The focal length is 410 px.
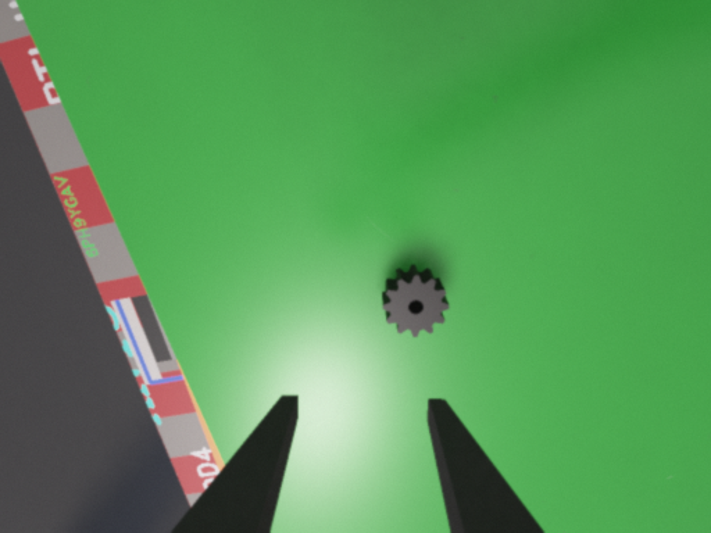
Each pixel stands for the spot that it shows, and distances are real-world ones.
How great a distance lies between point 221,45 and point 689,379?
0.269 m

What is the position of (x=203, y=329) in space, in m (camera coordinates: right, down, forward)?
(-0.077, 0.032, 0.209)

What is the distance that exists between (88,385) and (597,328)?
1.127m

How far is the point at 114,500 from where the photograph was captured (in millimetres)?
1098

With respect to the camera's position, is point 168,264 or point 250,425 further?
point 250,425

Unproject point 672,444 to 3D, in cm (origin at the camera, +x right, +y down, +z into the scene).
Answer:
(16.8, 9.5, 21.7)

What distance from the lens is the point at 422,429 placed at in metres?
0.221

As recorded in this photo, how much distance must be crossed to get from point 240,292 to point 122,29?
12.1 centimetres

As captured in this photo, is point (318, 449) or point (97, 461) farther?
point (97, 461)

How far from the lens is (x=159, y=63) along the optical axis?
6.74 inches

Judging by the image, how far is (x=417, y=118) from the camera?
17.3 cm

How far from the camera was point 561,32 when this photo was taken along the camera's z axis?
0.161m

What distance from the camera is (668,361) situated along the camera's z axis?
0.203 metres

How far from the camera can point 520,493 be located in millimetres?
232

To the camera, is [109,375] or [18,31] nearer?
[18,31]

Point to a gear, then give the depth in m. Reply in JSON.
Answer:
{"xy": [415, 311], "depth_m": 0.186}

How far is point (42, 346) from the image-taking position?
96.1 centimetres

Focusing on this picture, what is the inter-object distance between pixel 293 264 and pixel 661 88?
0.172 metres
